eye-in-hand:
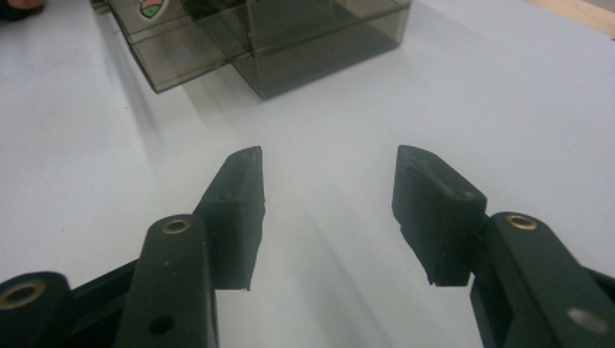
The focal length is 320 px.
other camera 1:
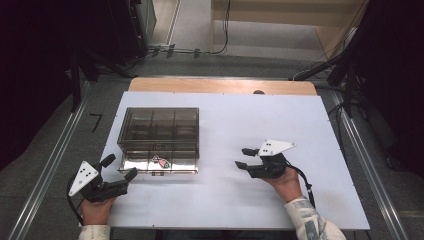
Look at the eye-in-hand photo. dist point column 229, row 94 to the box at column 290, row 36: 6.4 centimeters
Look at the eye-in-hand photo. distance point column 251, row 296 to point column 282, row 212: 4.6 centimeters
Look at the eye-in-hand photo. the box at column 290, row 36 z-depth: 20.4 centimeters
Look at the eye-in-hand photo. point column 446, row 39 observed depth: 27.7 centimeters
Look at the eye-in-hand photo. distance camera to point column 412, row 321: 13.8 centimeters
